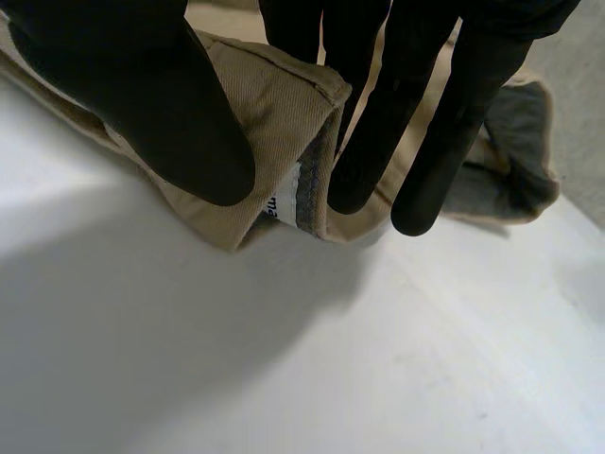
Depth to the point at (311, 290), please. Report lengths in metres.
I'd estimate 0.145 m.
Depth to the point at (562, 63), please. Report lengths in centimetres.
Its depth is about 55.1 cm.
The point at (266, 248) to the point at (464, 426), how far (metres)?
Around 0.103 m.
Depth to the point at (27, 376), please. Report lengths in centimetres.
About 8.1 cm from the camera.
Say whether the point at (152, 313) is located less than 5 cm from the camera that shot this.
No.
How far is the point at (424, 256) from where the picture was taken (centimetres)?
Maybe 21.1 cm.
